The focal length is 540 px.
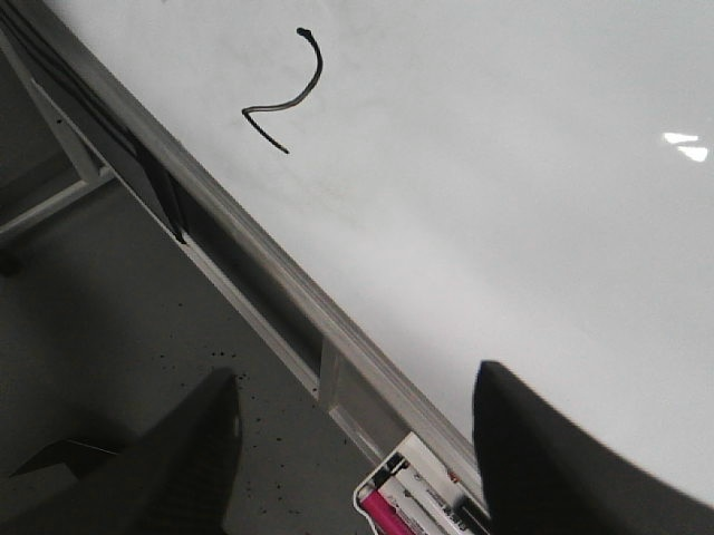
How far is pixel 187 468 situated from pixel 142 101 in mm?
338

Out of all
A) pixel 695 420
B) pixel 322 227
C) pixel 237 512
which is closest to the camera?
pixel 695 420

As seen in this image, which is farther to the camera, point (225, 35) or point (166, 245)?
point (166, 245)

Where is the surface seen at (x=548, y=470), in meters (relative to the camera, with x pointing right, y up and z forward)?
(0.026, -0.030, 0.078)

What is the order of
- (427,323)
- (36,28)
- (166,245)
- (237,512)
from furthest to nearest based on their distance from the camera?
(166,245) → (237,512) → (36,28) → (427,323)

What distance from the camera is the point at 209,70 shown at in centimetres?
32.7

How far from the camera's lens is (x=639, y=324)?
0.734ft

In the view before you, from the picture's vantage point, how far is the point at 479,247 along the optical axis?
0.26m

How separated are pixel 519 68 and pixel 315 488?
0.99 metres

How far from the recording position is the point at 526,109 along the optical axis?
230 millimetres

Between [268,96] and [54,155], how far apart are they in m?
1.07

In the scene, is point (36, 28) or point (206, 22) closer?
point (206, 22)

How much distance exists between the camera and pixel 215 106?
331 millimetres

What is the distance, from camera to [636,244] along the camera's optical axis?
0.22 metres

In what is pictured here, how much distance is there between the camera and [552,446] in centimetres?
8.0

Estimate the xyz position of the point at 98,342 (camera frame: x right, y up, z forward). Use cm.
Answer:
(-54.5, -18.0, 114.1)

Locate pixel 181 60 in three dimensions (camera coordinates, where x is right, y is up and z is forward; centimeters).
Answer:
(-11.0, 12.0, 33.7)

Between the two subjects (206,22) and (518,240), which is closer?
(518,240)

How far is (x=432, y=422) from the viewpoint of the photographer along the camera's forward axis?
0.953 ft

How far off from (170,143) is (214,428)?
0.30 meters

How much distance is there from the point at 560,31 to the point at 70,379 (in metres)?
1.16

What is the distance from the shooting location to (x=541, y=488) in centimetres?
8.1

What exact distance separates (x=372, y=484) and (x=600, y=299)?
25.9 cm
